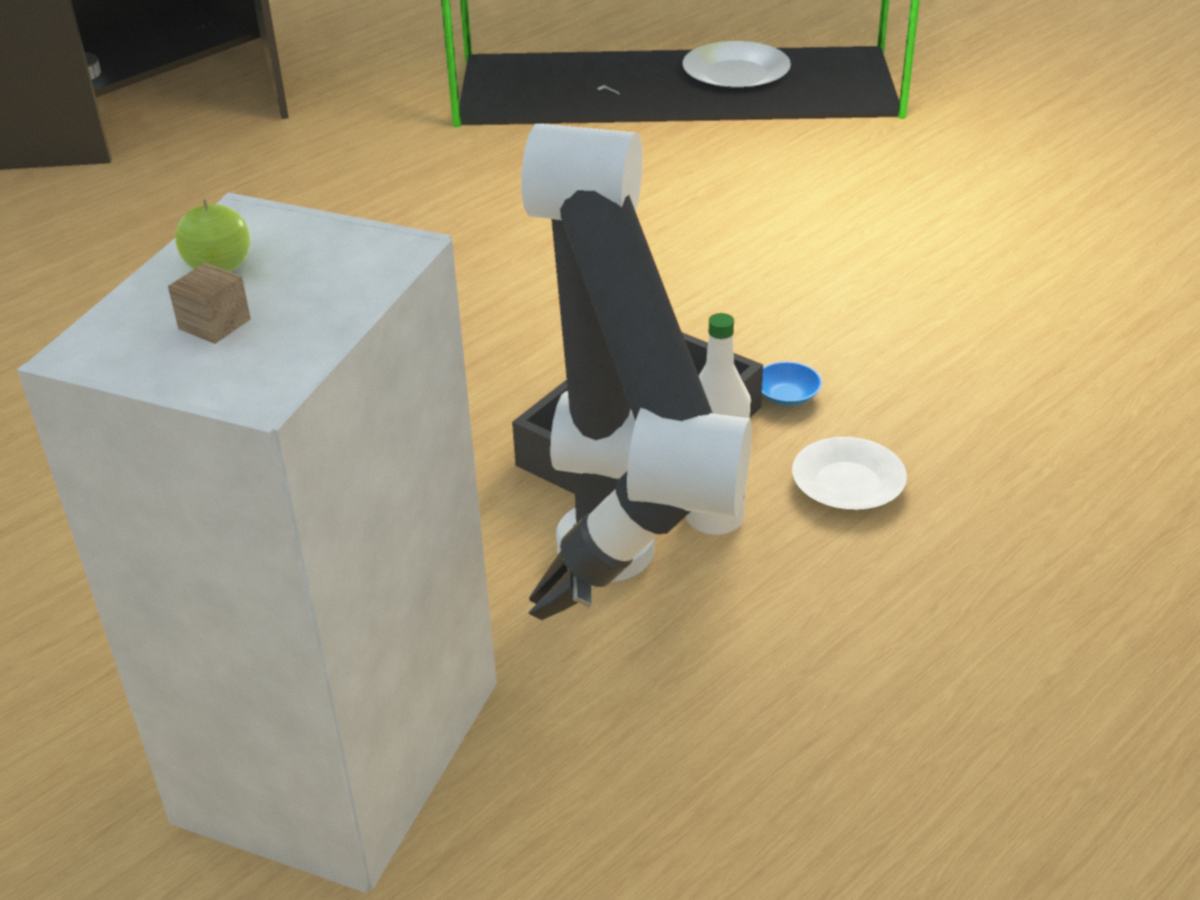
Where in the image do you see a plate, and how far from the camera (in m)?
[849, 473], 1.949 m

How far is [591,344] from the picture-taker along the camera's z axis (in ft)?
5.201

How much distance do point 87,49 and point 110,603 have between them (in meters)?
2.070

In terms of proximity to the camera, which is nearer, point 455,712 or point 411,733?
point 411,733

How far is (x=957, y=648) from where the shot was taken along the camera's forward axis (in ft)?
5.599

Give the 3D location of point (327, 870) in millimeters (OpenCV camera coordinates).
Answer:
(-272, 420, 1472)

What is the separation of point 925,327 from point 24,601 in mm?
1316

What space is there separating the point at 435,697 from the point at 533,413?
53.6 centimetres

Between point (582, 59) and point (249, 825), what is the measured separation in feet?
6.252

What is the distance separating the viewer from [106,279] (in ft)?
7.804

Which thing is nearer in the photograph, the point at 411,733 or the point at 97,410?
the point at 97,410

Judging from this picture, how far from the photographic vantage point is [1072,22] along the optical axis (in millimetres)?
3072

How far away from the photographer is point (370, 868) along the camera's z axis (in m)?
1.455

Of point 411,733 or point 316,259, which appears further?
point 411,733

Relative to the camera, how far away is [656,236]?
2441mm

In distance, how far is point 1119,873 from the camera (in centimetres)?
146.6

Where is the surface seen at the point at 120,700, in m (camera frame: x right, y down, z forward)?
(-0.545, 0.285, 1.676)

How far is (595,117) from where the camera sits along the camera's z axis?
9.056 feet
